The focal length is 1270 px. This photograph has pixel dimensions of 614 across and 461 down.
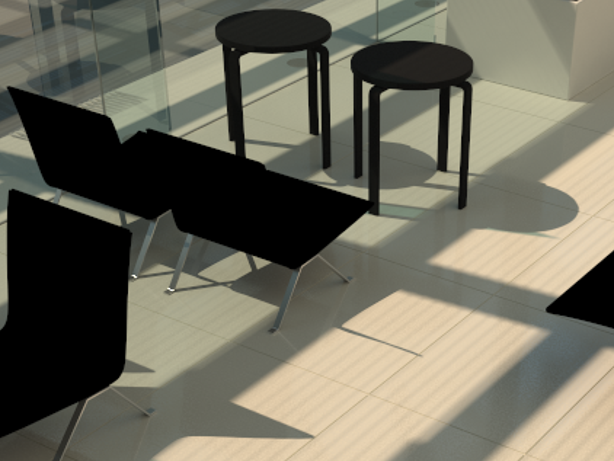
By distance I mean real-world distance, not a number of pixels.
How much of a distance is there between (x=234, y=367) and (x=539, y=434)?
58.5 inches

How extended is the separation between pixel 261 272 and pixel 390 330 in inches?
35.5

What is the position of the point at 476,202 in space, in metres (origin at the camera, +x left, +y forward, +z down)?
(-0.99, 7.60, -0.16)

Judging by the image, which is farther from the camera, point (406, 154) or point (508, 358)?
point (406, 154)

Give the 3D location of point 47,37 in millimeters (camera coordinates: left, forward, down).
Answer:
(1398, 7448, -1005)

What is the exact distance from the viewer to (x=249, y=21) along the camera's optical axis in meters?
8.04

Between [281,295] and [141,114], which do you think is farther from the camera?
[141,114]

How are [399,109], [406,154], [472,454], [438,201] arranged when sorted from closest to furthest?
[472,454] → [438,201] → [406,154] → [399,109]

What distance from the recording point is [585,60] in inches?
357

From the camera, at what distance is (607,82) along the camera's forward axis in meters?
9.32

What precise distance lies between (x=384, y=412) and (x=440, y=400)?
272 mm

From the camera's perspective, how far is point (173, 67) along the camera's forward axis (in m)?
8.33

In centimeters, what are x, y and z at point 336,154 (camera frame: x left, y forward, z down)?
(-19, 824, -45)

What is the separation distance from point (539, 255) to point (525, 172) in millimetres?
1089

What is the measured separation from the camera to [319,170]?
26.3ft

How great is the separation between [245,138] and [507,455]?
3694mm

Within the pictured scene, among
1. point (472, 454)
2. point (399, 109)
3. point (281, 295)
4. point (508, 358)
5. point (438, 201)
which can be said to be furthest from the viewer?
point (399, 109)

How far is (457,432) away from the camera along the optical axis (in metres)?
5.51

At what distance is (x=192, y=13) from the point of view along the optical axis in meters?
8.36

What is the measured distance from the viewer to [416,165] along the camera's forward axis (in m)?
8.09

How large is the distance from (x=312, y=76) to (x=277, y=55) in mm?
845

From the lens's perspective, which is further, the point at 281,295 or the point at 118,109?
the point at 118,109

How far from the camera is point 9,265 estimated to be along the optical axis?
5.79m
